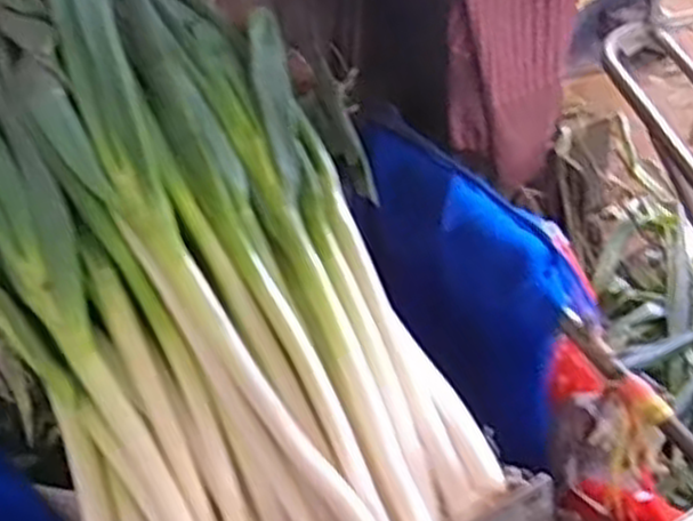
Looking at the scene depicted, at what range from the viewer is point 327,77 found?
1.491m

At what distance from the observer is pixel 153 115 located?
837 millimetres

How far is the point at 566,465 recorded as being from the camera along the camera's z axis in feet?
3.511

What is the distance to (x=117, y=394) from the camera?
0.726 m

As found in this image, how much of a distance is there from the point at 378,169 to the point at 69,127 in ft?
1.646

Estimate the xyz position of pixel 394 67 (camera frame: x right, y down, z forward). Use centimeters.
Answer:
(11.7, -46.2, 206.4)

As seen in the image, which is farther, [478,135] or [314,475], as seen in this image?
[478,135]

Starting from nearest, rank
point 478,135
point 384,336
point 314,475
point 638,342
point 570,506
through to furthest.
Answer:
point 314,475, point 384,336, point 570,506, point 478,135, point 638,342

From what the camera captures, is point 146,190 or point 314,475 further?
point 146,190

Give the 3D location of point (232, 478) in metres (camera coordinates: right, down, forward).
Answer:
(-0.089, 0.171, 0.707)

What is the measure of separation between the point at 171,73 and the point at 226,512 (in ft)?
1.330

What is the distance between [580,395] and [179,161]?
610 millimetres

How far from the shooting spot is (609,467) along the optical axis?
3.441 feet

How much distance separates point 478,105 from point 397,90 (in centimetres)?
58.9

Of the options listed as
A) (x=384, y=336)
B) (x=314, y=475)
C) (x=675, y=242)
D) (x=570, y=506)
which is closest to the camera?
(x=314, y=475)

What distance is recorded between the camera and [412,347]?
2.491ft

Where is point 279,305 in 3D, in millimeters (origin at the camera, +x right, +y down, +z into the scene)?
(-56, 37, 746)

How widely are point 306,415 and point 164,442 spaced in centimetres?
11.7

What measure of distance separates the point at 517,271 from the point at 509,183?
64.7cm

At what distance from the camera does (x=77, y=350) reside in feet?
2.445

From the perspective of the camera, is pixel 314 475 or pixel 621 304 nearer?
pixel 314 475

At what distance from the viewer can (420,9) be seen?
199.7cm

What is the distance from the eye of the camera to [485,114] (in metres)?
1.551
